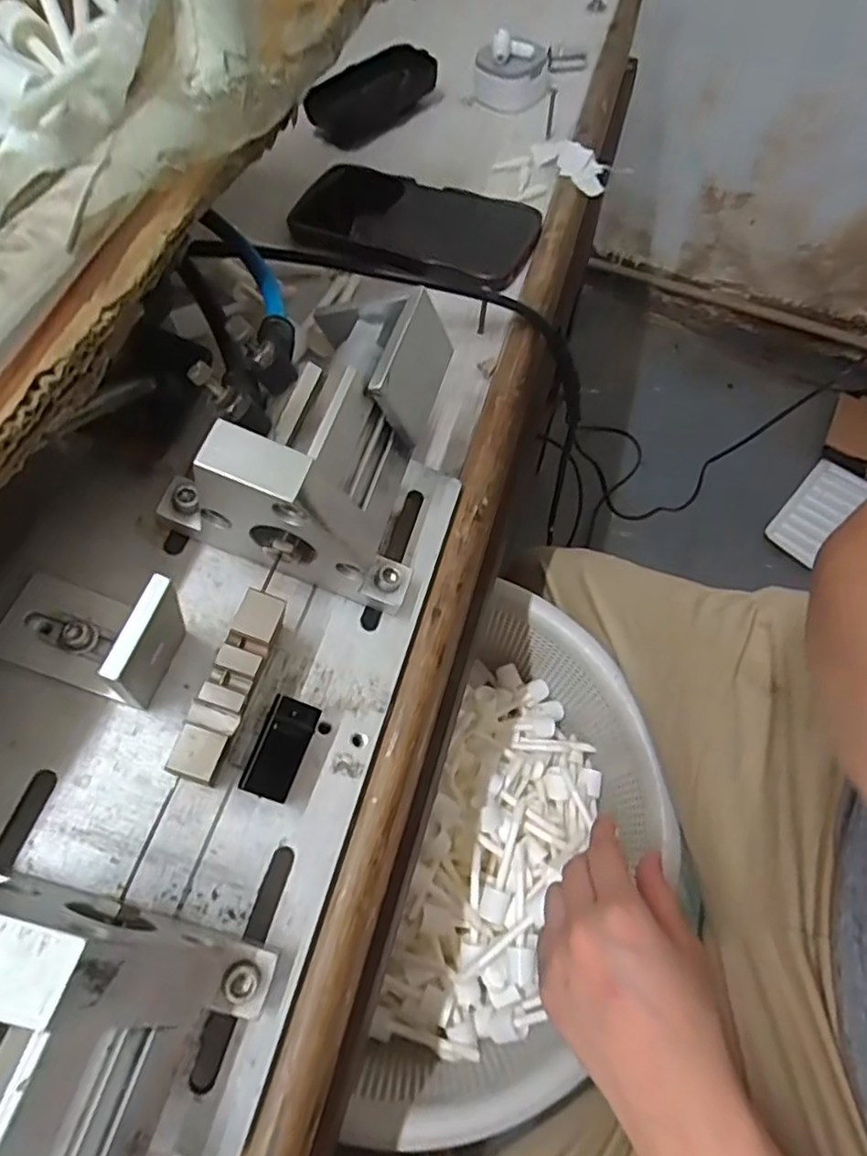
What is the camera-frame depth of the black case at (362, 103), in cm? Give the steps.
Edges: (315, 130), (434, 58)
Physical span across the view ≈ 11.5 cm
Span in the image = √((434 - 315)² + (130 - 58)²) = 139 px
Focal length ≈ 610 px
Depth = focal length · physical span / span in the image = 610 · 11.5 / 139 = 50.5 cm
